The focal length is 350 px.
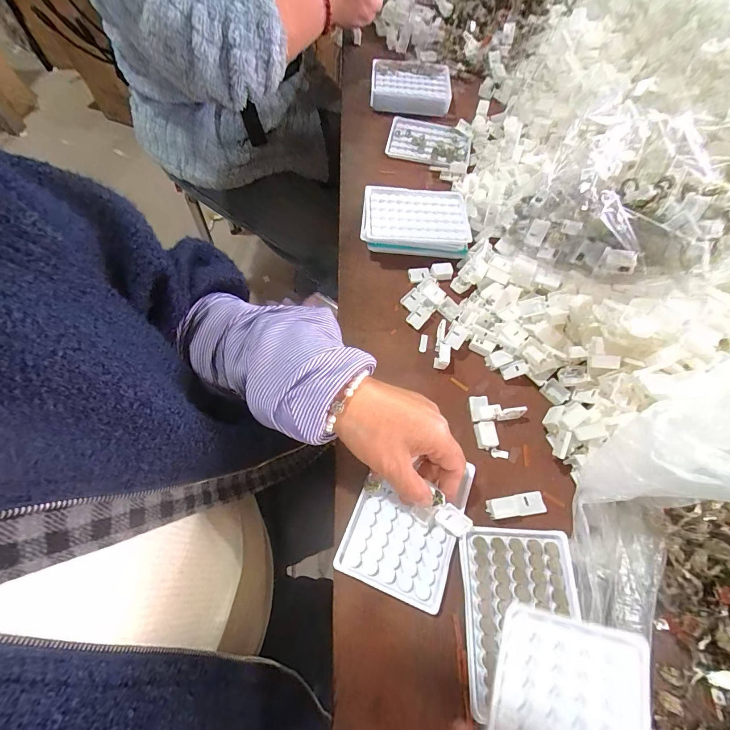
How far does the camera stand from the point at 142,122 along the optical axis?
2.345 ft

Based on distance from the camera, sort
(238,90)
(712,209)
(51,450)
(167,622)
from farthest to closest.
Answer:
1. (238,90)
2. (712,209)
3. (167,622)
4. (51,450)

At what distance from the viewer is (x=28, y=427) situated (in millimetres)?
172

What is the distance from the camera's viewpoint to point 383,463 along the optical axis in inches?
10.35

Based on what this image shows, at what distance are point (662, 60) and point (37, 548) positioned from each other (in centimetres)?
90.9

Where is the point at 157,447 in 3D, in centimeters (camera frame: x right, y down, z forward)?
(-13.6, 5.4, 22.6)

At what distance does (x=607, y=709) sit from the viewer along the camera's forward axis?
0.20m

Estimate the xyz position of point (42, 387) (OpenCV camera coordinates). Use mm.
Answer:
(-163, 12, 175)

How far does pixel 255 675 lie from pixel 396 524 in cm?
16.3

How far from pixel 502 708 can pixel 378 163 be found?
61.8 centimetres

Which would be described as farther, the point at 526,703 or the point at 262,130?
the point at 262,130

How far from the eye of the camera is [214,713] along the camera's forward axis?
0.23 m

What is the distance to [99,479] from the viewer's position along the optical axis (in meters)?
0.20

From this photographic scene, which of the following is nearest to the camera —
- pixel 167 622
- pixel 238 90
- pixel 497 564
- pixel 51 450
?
pixel 51 450

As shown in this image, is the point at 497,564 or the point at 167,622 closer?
the point at 167,622

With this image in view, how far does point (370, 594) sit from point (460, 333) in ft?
0.89

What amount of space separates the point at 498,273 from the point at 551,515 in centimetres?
26.4

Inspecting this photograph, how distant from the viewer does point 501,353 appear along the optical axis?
1.285 ft

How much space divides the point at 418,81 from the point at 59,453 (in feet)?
2.32

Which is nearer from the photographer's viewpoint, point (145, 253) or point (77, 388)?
point (77, 388)

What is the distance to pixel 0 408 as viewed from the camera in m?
0.16

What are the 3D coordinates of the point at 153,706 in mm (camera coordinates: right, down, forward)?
(-120, 194, 197)

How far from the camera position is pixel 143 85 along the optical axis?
2.147 feet
